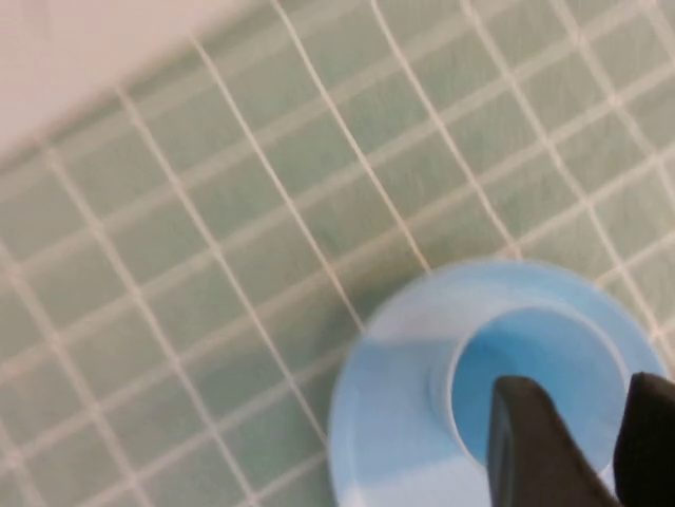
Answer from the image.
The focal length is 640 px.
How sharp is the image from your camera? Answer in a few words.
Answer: Soft and rather blurry.
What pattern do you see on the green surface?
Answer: It has a grid of pale lines that divides it into squares.
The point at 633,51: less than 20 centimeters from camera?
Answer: No
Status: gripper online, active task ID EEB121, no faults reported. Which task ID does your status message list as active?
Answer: The active task ID is EEB121.
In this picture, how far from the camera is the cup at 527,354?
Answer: Approx. 34.5 centimeters
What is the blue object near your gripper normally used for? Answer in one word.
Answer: Drinking
